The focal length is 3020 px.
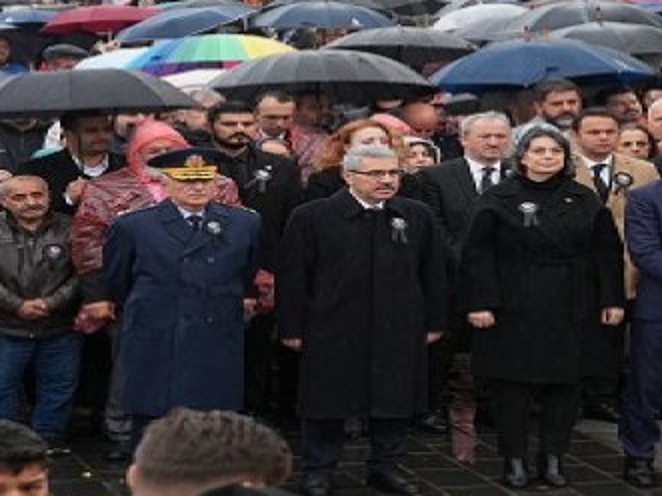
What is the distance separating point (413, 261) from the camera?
11804 mm

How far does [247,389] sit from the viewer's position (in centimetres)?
1330

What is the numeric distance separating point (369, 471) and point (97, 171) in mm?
2111

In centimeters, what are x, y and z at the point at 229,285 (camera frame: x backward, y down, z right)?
(-1177, 14, -40)

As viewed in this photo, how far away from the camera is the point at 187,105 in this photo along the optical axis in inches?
518

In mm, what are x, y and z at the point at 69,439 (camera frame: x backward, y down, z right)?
(-12928, 813, -1115)

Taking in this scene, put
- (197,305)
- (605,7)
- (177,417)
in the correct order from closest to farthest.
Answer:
1. (177,417)
2. (197,305)
3. (605,7)

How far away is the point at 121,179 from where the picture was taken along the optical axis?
12.6 m

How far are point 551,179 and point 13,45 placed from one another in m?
11.8

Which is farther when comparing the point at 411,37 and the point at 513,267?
the point at 411,37

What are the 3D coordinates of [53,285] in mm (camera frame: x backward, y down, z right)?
(-12462, 152, -1141)

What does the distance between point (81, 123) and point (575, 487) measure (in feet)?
9.24

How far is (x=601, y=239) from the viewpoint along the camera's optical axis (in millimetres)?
11849

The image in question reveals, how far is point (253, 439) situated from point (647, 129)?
362 inches

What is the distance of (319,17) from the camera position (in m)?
22.1

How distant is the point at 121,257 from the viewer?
11.8 m

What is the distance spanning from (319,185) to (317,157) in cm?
105

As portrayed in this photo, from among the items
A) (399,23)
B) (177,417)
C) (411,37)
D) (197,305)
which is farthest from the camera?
(399,23)

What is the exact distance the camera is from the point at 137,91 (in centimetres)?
1299

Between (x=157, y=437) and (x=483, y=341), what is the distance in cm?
649

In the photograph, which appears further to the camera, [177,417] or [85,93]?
[85,93]

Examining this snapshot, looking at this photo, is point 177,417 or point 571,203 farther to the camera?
point 571,203

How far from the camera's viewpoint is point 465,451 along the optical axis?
12429 mm
